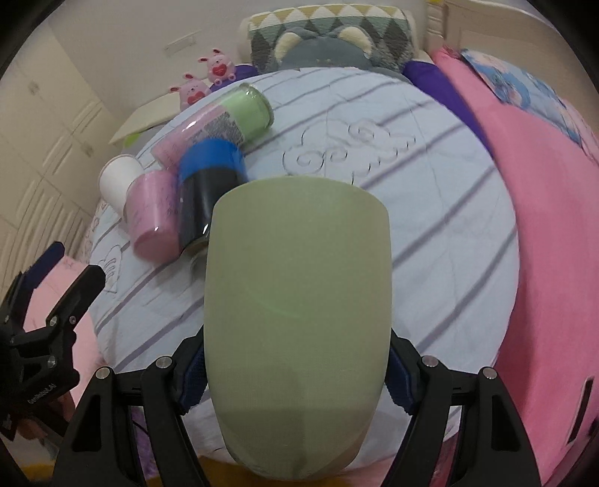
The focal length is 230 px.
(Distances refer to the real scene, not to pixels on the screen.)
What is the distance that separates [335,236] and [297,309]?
2.6cm

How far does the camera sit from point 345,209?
0.075 m

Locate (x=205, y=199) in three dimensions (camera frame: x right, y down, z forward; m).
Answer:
(-0.062, -0.039, 0.148)

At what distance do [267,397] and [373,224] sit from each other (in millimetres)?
70

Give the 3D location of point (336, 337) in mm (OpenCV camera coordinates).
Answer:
(13, 25, 69)

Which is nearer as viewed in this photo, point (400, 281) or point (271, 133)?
point (400, 281)

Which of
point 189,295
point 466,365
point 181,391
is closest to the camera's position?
point 181,391

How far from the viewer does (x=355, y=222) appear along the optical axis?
3.01 inches

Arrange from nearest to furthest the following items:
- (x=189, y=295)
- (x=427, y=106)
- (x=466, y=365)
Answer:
1. (x=466, y=365)
2. (x=189, y=295)
3. (x=427, y=106)

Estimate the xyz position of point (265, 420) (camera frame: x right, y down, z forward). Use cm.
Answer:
(-1.0, 5.6, 6.4)

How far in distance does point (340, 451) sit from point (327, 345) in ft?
0.165

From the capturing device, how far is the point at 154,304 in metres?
0.189

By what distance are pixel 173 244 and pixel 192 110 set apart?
12.15 inches

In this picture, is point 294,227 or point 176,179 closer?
point 294,227

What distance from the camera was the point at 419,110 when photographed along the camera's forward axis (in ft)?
0.731

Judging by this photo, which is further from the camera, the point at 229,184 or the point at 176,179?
the point at 176,179

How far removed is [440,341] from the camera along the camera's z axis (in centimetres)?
13.0

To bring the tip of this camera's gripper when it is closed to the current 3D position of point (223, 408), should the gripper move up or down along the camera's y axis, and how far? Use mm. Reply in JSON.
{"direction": "down", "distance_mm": 21}

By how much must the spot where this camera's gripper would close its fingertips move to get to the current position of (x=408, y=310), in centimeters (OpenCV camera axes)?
(7.8, 0.1, 1.6)

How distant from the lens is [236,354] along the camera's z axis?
0.071 m

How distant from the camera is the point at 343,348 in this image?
6.9 cm

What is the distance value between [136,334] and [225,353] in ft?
0.578

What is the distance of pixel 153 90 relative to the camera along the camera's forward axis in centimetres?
105.1

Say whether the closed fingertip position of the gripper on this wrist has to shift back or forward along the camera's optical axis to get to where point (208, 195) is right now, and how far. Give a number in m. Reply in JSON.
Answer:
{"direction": "forward", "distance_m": 0.020}

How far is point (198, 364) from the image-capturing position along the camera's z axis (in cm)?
8.0

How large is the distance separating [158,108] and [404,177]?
1.502 meters

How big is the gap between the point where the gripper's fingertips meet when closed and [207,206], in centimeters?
9.4
